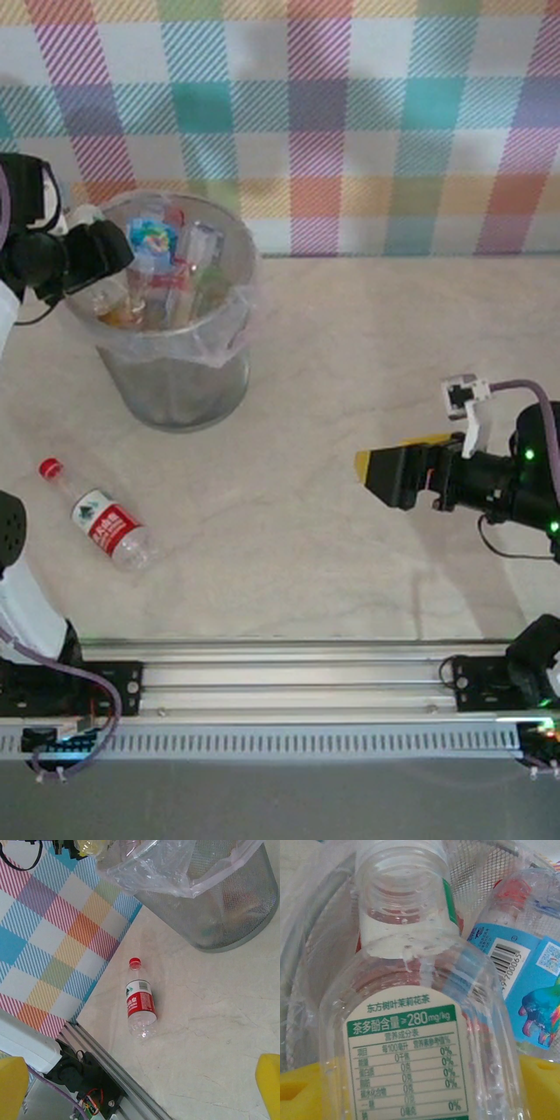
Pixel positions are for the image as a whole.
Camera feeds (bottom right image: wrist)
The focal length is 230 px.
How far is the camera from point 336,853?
11.9 cm

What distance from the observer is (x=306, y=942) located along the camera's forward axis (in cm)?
10.9

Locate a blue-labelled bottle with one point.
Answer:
[539, 974]

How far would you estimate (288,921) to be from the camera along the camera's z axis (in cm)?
10.9

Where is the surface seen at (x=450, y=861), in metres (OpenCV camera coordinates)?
(0.023, -0.089, 0.169)

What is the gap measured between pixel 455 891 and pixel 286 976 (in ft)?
0.507

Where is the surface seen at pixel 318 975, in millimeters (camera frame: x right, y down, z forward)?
(-50, -2, 116)

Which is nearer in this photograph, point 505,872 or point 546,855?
point 505,872

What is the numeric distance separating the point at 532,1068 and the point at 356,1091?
0.184 ft

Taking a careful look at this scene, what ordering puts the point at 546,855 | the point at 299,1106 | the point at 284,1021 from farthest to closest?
the point at 546,855
the point at 284,1021
the point at 299,1106

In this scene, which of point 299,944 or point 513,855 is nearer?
point 299,944

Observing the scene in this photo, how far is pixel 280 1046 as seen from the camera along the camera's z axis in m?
0.098

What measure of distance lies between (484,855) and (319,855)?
116 millimetres

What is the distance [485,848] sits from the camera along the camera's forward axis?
164 millimetres

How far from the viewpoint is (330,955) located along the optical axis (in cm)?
12.4

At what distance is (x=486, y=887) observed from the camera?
0.194 m

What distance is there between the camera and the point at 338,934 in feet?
0.417

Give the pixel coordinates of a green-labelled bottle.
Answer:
(416, 1038)

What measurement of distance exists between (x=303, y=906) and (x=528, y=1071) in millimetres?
118
